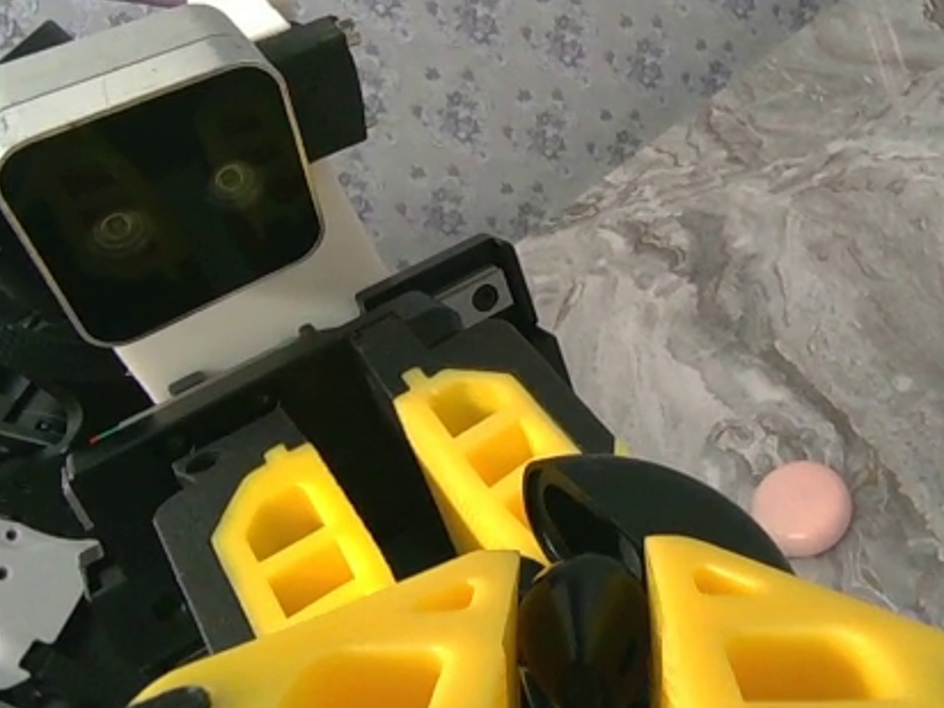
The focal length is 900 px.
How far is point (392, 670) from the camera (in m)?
0.071
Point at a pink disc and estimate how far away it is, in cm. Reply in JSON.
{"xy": [800, 509], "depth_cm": 43.8}
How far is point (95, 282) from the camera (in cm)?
13.5
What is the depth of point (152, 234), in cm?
13.7
